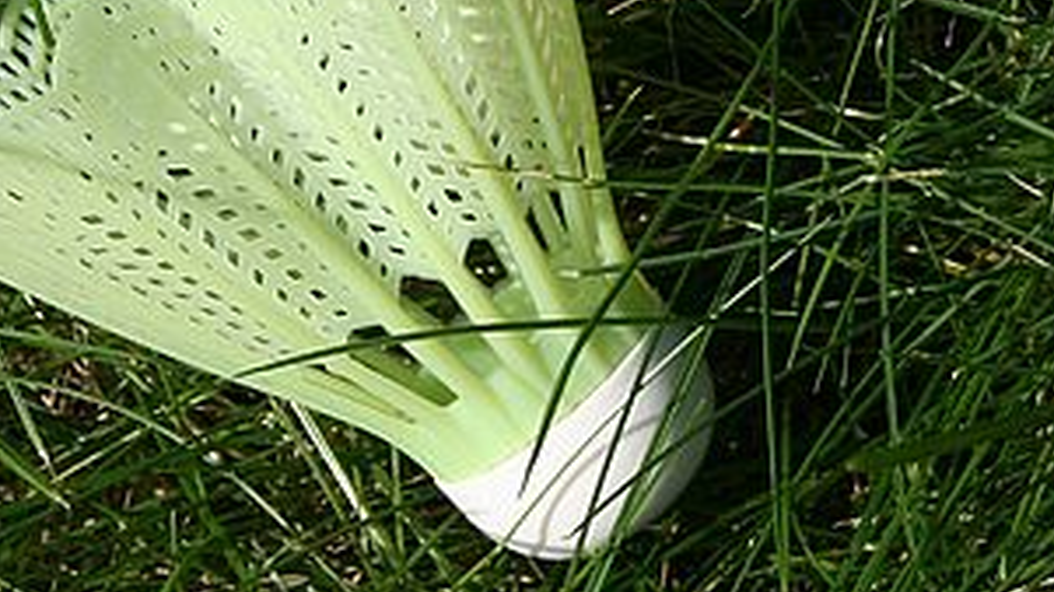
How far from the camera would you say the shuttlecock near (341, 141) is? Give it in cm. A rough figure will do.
46 centimetres
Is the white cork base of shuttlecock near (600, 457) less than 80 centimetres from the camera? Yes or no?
Yes
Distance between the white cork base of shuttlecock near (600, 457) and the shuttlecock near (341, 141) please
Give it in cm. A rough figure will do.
4 centimetres
